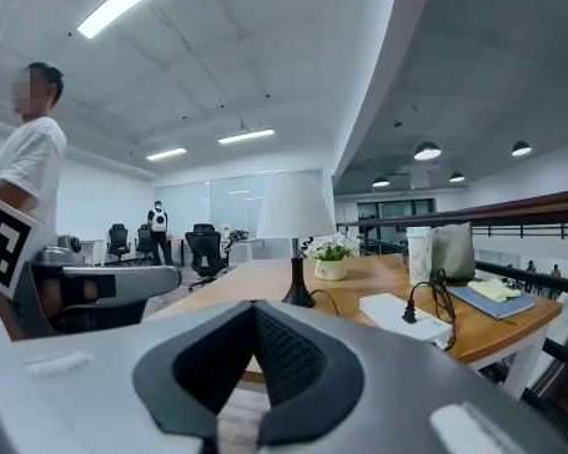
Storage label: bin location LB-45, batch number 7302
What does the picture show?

A wide-angle view of an office with a wooden table holding a lamp, flowers and other items, with a person in a white shirt standing at the left.

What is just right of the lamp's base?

White flowers in a pot

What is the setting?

It is an indoor office space with desks and office chairs.

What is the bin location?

LB-45

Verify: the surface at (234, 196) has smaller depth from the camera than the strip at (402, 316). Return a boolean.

False

